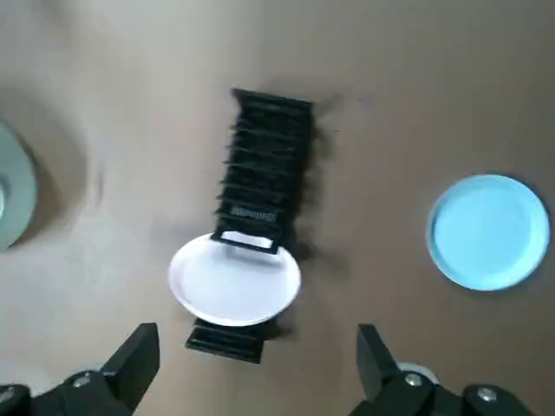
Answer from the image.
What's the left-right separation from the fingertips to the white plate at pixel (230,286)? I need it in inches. 2.5 inches left
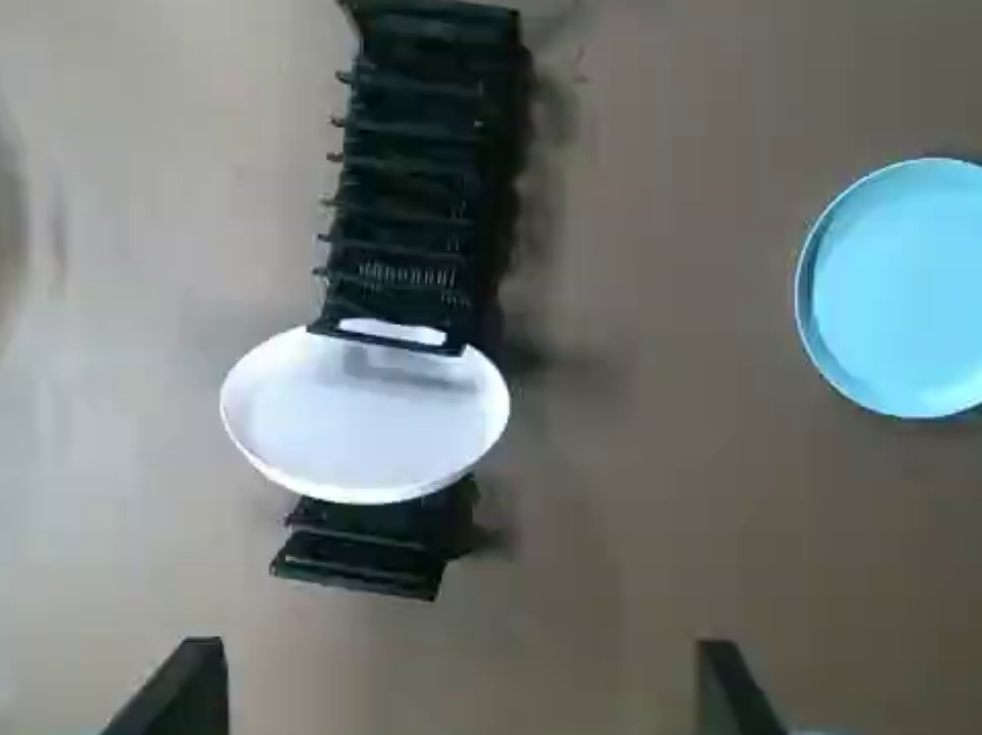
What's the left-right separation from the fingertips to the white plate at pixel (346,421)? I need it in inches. 4.0 inches left
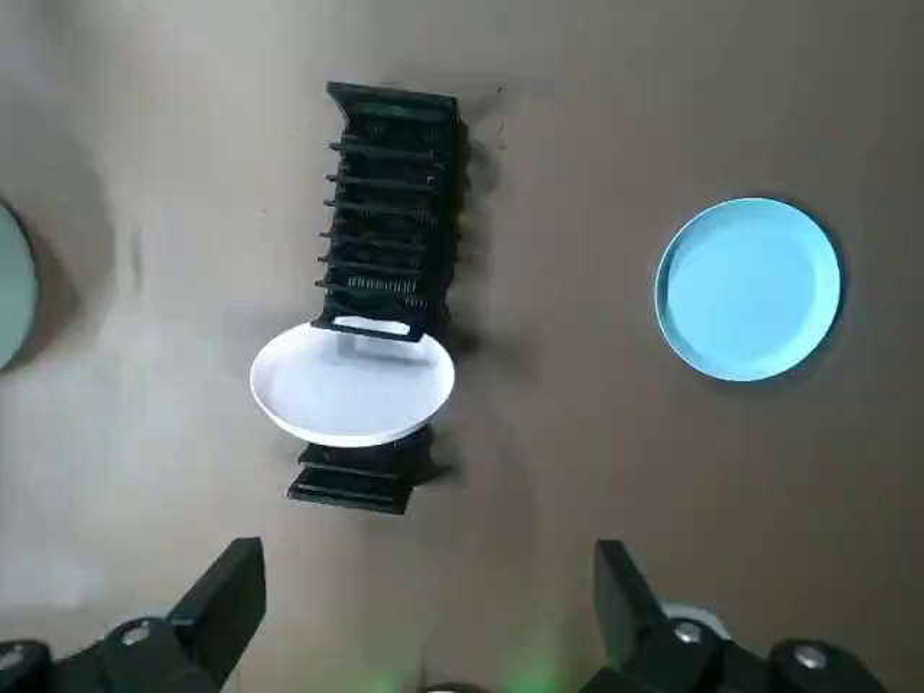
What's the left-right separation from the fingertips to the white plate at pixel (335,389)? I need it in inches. 4.4 inches left
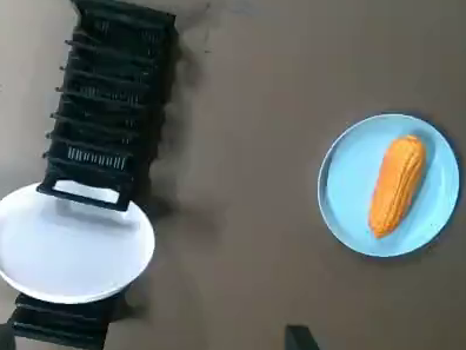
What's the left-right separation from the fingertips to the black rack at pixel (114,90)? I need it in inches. 2.7 inches left
